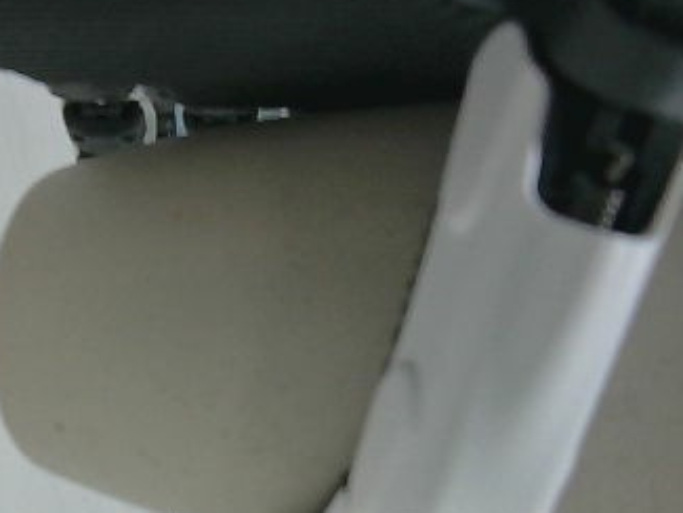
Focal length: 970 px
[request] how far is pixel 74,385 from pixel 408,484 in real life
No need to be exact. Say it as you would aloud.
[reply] Two inches
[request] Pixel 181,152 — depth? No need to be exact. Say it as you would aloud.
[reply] Five inches
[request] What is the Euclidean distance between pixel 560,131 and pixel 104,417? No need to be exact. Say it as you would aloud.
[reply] Three inches
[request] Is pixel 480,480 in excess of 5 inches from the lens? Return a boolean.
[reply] False
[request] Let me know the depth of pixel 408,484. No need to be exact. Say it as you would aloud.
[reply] Three inches
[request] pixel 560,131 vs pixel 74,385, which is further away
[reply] Pixel 74,385
